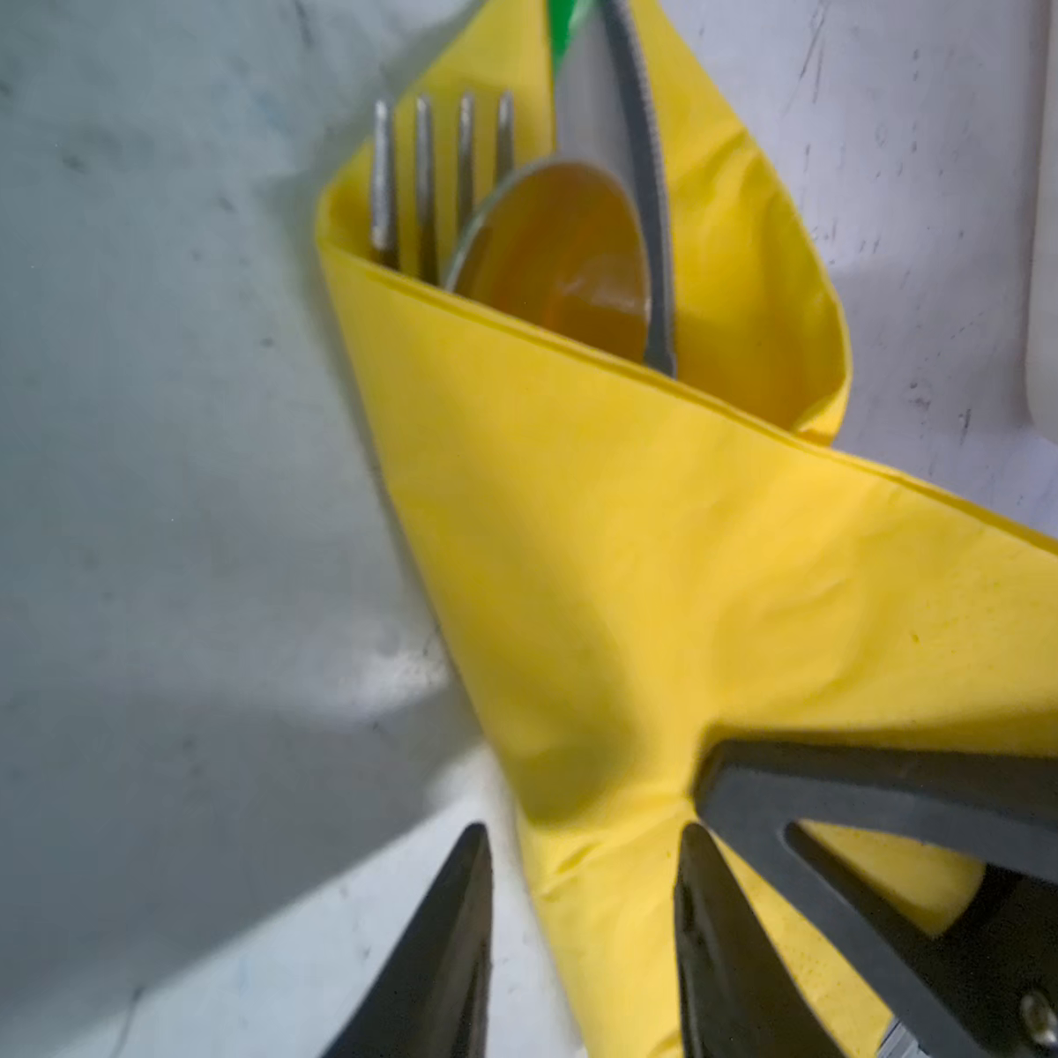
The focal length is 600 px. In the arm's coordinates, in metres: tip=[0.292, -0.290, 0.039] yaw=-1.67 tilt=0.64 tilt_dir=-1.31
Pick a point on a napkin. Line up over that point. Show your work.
Napkin: pixel (674, 549)
Going straight down, the gripper lands at: (554, 829)
Error right in the image ≈ 0.013 m
Error up in the image ≈ 0.048 m
Image right, in the arm's axes = (cos(yaw), sin(yaw)) = (cos(-1.67), sin(-1.67)) = (-0.099, -0.995)
Image up, in the arm's axes = (-sin(yaw), cos(yaw)) = (0.995, -0.099)
Move = error right × image right + error up × image up = 0.013 × (-0.099, -0.995) + 0.048 × (0.995, -0.099) = (0.046, -0.018) m
New position = tip + move = (0.292, -0.290) + (0.046, -0.018) = (0.338, -0.308) m
Distance to move = √(0.046² + (-0.018)²) = 0.049 m
Lined up already (within 0.02 m)? 0.049 ≥ 0.02, so no
